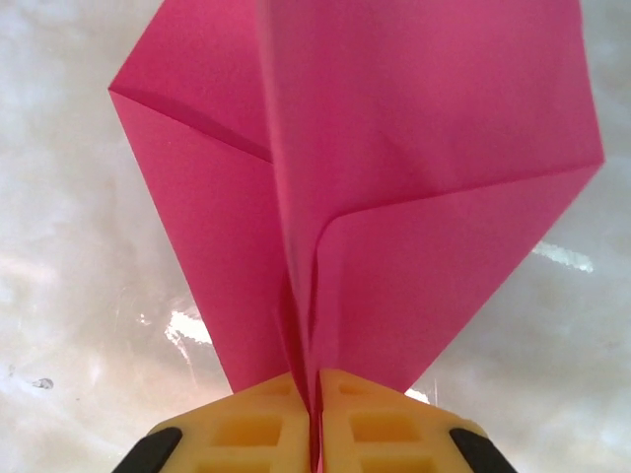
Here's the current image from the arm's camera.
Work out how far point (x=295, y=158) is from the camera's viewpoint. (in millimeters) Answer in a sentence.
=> Point (x=295, y=158) has a depth from the camera of 91 millimeters.
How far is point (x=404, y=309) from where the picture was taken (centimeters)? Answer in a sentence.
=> From the lens, point (x=404, y=309) is about 9.6 centimeters away.
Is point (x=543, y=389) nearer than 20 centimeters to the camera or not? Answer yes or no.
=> yes
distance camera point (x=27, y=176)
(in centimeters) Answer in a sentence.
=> From the lens, point (x=27, y=176) is about 9.7 centimeters away.
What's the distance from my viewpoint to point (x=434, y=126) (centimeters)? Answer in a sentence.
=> The estimated depth of point (x=434, y=126) from the camera is 8.8 centimeters.
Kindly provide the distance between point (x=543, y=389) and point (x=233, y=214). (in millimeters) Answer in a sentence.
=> distance from point (x=543, y=389) to point (x=233, y=214) is roughly 90 millimeters
